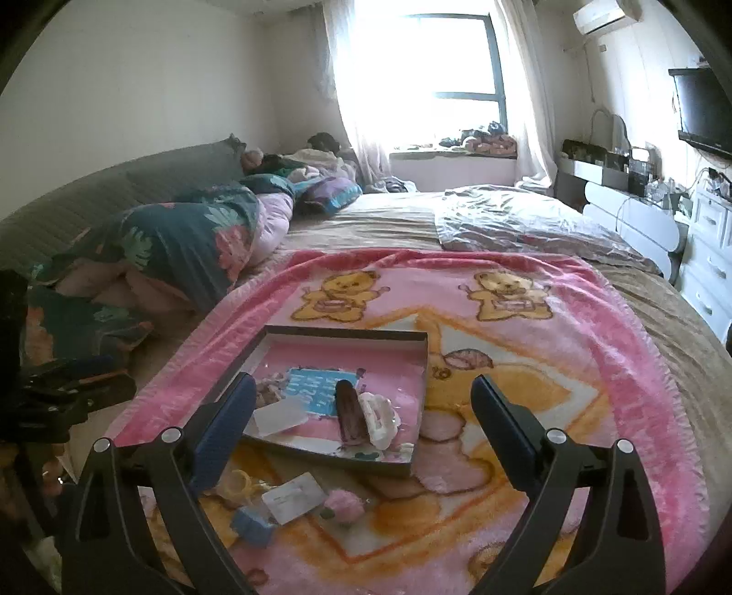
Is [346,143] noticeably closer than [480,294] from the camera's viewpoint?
No

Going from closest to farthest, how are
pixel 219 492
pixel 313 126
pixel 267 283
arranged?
pixel 219 492 → pixel 267 283 → pixel 313 126

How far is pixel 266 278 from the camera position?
732 mm

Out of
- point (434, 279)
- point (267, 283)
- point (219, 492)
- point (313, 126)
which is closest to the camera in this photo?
point (219, 492)

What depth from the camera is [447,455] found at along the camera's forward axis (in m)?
0.283

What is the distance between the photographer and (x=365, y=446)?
30.7cm

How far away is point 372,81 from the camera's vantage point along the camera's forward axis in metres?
2.266

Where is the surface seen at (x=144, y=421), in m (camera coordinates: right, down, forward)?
(-0.383, 0.212, 0.346)

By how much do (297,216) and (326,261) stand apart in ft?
2.259

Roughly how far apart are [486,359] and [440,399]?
0.109m

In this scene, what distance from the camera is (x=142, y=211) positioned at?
0.482 metres

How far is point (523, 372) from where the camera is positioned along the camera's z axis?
1.201 ft

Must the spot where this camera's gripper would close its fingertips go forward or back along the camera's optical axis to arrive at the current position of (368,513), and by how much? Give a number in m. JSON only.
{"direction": "forward", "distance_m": 0.103}

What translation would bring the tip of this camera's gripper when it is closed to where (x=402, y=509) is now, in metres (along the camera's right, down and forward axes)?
(0.040, 0.181, 0.103)

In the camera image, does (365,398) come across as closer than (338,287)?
Yes

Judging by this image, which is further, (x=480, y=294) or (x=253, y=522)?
(x=480, y=294)

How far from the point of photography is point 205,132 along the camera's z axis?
163.1 centimetres

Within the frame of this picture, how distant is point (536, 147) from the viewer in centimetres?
195.4

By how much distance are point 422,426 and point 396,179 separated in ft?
8.293

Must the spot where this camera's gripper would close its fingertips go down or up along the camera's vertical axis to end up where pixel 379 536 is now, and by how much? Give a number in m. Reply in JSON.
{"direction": "down", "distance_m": 0.197}

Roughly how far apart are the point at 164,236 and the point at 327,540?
62.4cm

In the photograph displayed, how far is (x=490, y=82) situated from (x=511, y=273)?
10.513 feet

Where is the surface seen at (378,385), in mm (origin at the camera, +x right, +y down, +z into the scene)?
(22, 122, 395)

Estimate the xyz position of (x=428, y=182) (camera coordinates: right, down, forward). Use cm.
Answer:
(65.6, -119.0, 260.0)

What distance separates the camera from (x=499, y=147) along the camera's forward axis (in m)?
2.235

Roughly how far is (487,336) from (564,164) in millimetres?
2567

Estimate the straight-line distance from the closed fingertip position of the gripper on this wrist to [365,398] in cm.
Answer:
23.0
